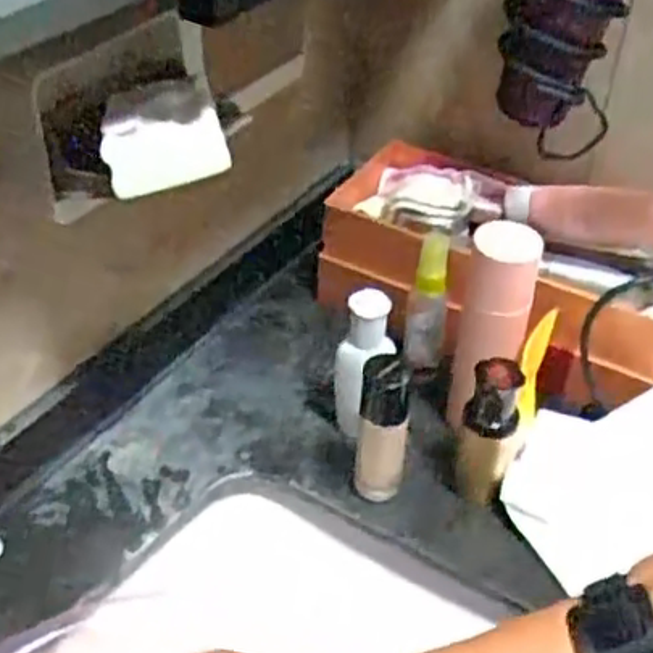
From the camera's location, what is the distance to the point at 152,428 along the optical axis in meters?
0.69

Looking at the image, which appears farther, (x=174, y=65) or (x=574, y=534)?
(x=574, y=534)

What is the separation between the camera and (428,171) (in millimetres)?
772

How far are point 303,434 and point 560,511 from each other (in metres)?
0.20

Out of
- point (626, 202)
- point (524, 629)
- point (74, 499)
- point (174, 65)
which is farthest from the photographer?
point (626, 202)

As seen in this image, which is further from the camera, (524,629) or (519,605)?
(519,605)

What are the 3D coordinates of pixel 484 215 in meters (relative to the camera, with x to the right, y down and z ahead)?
(0.130, -0.091, 0.748)

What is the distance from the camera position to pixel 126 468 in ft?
2.17

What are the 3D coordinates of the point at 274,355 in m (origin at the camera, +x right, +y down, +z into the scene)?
(-0.041, 0.023, 0.739)

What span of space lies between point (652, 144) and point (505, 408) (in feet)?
0.83

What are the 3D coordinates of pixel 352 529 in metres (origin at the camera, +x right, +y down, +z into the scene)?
(0.019, 0.145, 0.655)

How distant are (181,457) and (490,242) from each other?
0.27m

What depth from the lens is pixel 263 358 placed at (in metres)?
0.74

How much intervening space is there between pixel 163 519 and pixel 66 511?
6.4 centimetres

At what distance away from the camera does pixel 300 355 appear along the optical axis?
0.74 meters

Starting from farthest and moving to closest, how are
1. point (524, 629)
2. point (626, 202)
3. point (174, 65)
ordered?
point (626, 202) > point (174, 65) > point (524, 629)

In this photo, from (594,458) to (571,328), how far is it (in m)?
0.10

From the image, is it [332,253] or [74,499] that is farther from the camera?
[332,253]

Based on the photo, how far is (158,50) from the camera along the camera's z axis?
54.1cm

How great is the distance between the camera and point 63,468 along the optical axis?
65.6cm

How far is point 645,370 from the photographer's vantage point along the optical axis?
68.7 cm

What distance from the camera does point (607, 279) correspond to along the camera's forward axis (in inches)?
26.14

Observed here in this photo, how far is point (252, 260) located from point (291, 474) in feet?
0.59
